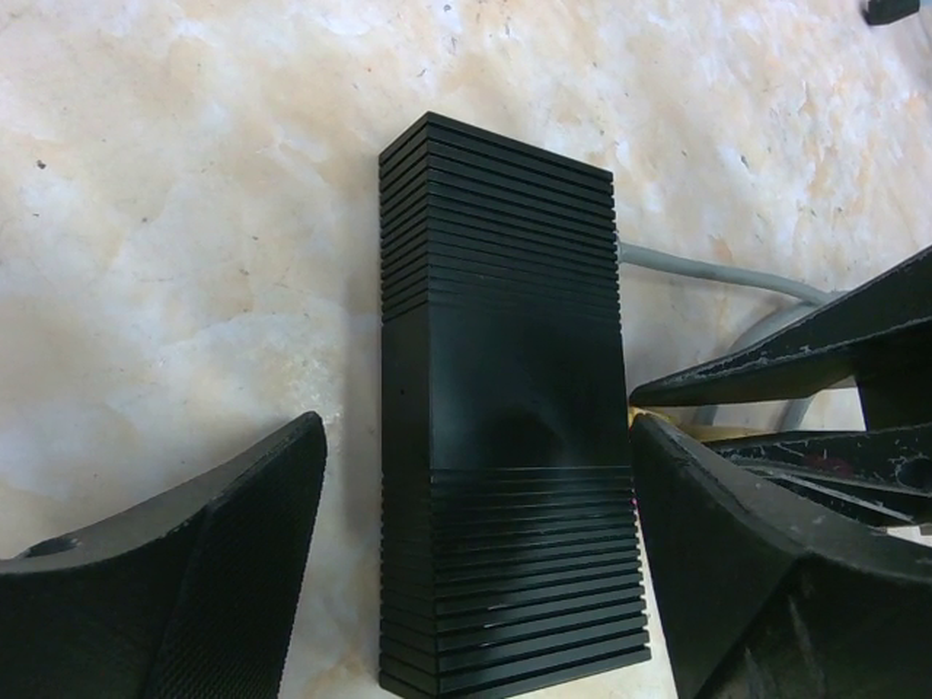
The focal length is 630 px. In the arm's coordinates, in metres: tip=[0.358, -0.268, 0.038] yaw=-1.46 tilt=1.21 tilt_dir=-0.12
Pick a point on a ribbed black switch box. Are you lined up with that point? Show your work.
Ribbed black switch box: at (510, 568)
Going straight down, the gripper lands at: (476, 431)
Gap right in the picture ≈ 0.011 m
Gap up in the picture ≈ -0.031 m
Picture right, in the arm's axes = (cos(yaw), sin(yaw)) = (cos(-1.46), sin(-1.46)) = (0.111, -0.994)
Picture up, in the arm's axes = (-sin(yaw), cos(yaw)) = (0.994, 0.111)
Move = gap right × picture right + gap up × picture up = 0.011 × (0.111, -0.994) + (-0.031) × (0.994, 0.111) = (-0.030, -0.014) m
Target = tip + move = (0.358, -0.268) + (-0.030, -0.014) = (0.328, -0.282) m
Length of the move = √((-0.030)² + (-0.014)²) = 0.033 m
Lined up (within 0.02 m)? 0.033 ≥ 0.02, so no
